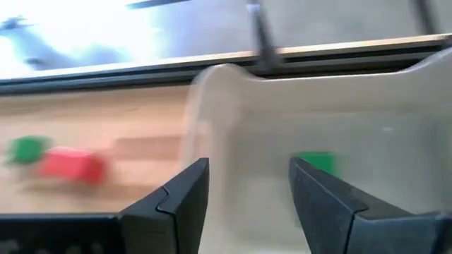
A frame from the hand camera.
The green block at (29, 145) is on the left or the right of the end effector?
left
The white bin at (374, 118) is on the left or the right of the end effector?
right
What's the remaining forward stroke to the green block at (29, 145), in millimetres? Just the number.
172
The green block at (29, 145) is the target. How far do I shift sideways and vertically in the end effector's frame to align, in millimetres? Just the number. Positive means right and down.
[-274, 71]
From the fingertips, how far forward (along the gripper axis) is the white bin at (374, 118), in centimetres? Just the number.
10.7
